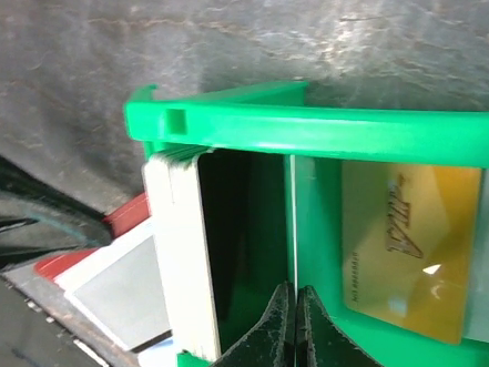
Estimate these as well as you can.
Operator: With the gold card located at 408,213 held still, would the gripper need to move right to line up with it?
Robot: Yes.
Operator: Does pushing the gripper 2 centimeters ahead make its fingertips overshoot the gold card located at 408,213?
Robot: No.
